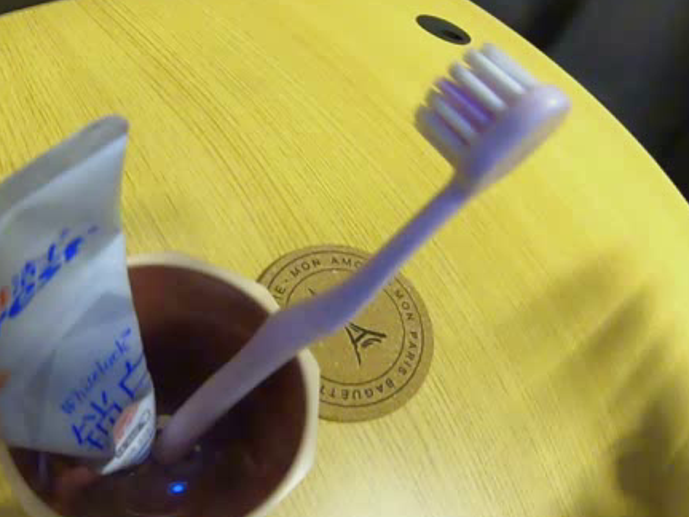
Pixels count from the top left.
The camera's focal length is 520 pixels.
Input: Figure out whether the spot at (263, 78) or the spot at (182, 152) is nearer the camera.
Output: spot at (182, 152)
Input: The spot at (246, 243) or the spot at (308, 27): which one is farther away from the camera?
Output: spot at (308, 27)
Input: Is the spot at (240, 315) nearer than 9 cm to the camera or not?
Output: no
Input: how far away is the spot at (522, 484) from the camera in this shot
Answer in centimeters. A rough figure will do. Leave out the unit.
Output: 22
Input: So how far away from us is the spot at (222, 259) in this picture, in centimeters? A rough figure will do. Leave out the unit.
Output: 23
